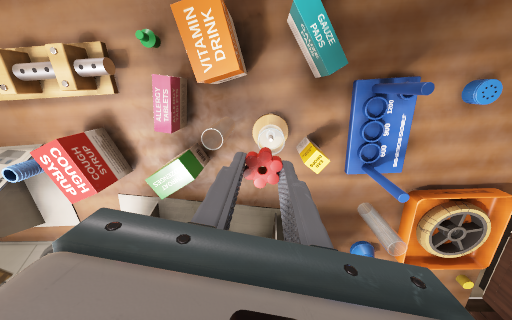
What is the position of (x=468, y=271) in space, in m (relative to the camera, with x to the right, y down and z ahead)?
(0.482, 0.253, 0.455)

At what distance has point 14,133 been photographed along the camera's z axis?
39.2 cm

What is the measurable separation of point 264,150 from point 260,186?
0.122 ft

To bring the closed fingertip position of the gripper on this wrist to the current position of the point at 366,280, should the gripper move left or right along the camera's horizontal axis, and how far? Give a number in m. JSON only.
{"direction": "right", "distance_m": 0.030}

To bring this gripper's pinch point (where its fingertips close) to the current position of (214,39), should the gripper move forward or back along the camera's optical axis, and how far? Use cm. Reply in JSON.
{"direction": "forward", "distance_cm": 2.1}

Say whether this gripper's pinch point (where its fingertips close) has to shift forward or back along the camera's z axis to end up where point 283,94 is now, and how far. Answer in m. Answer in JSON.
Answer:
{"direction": "forward", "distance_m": 0.137}

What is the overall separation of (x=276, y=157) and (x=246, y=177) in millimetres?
35

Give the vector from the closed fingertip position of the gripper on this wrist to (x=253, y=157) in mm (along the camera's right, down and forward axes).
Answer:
(-9, -10, -20)

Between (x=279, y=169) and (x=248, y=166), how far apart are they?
0.098 feet

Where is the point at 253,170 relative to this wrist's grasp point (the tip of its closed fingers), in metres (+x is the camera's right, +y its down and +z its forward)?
(-0.009, 0.003, -0.015)

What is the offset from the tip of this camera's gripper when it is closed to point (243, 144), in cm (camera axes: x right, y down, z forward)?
(-3.0, -3.7, 17.0)

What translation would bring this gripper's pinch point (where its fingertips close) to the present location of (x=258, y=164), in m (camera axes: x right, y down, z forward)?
(-0.004, -0.003, -0.017)

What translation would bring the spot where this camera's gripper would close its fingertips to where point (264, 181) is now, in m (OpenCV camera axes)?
(0.002, 0.014, -0.012)

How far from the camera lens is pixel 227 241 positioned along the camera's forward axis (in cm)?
7.1

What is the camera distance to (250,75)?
0.34 metres

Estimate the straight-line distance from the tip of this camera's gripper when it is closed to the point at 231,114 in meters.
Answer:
0.18

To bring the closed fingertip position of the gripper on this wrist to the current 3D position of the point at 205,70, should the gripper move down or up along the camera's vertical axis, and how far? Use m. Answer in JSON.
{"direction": "up", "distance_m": 0.114}

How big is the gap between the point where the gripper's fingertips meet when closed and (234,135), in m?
0.18

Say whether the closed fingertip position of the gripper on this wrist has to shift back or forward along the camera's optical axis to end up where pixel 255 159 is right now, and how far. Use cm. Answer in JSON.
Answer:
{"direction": "back", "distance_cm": 1.9}

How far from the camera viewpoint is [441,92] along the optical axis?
332mm
